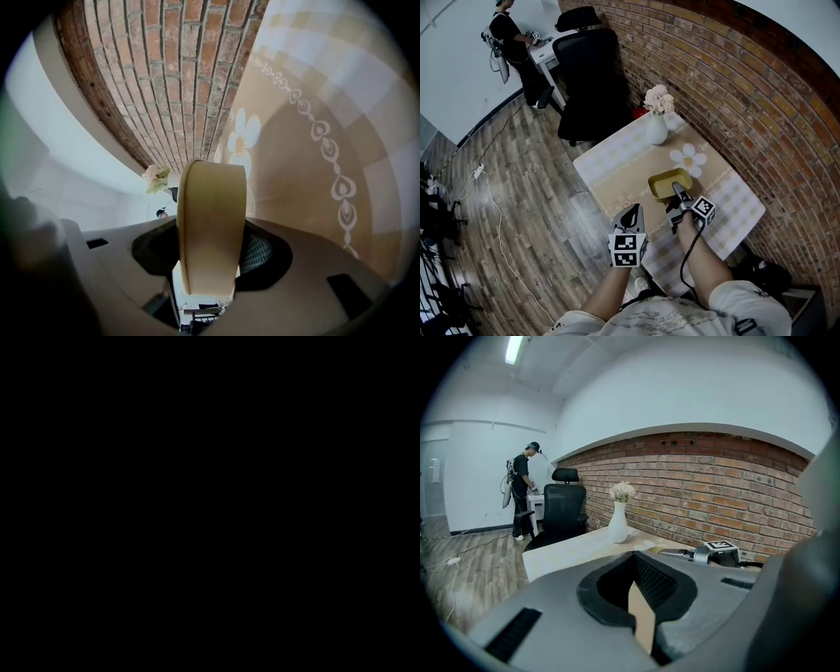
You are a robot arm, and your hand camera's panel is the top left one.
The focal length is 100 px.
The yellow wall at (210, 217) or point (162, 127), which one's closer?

The yellow wall at (210, 217)

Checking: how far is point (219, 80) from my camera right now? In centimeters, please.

30.0 centimeters

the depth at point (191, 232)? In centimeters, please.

6.9 centimeters

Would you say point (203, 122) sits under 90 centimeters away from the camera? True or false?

True

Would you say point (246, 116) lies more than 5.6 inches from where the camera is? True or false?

True

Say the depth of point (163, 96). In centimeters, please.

34.8 centimeters

